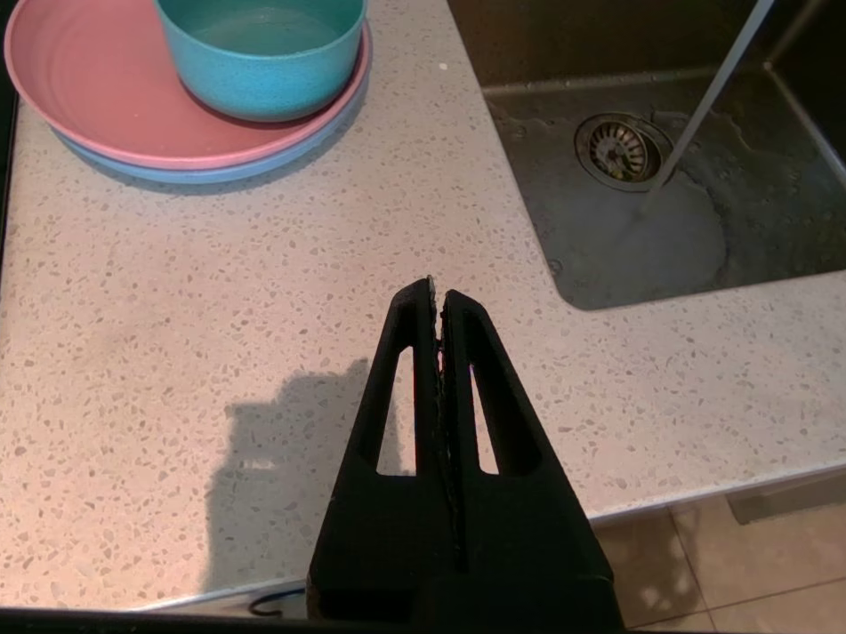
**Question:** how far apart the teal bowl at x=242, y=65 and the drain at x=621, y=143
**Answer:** About 21.4 inches.

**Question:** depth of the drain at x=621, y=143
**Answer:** About 27.3 inches.

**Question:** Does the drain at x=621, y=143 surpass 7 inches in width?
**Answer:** No.

